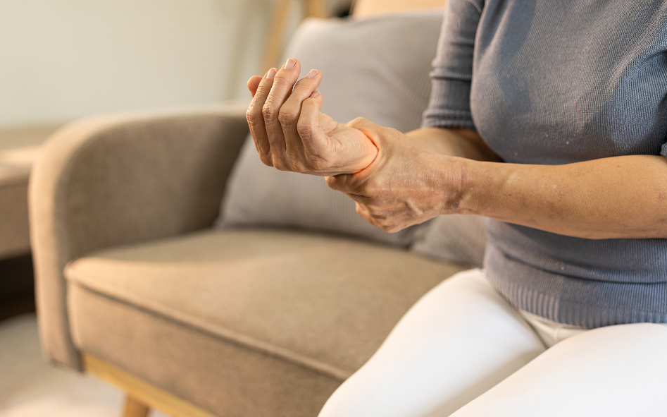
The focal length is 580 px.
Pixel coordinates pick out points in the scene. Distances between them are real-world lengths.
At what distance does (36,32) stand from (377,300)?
2.07 m

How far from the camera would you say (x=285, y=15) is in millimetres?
3222

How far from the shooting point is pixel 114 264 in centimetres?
109

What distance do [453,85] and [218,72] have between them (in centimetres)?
252

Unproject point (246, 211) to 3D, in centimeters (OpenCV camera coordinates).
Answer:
(-19, 1, 129)

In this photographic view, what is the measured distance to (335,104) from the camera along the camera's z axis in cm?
118

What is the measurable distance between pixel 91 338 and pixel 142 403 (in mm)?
162

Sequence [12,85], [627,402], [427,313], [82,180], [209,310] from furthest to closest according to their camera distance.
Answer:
[12,85], [82,180], [209,310], [427,313], [627,402]

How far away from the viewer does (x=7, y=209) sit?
142 centimetres

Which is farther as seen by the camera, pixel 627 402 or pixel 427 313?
pixel 427 313

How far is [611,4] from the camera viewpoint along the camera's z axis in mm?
598

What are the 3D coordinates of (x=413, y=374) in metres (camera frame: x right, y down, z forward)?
(0.08, 0.17, 0.59)

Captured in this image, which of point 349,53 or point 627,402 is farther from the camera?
point 349,53

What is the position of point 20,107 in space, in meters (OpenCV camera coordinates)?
(-1.23, -0.40, 2.29)

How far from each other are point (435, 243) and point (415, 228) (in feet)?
0.26

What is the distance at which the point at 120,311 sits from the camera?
1.03 metres

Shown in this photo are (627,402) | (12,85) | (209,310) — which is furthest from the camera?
(12,85)

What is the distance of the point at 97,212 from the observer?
1.17 m

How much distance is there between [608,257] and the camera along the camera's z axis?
607 mm

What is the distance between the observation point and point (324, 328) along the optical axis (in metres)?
0.81

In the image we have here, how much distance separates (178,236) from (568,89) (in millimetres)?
965

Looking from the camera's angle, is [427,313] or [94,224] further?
[94,224]

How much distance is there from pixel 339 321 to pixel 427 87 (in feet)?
1.72
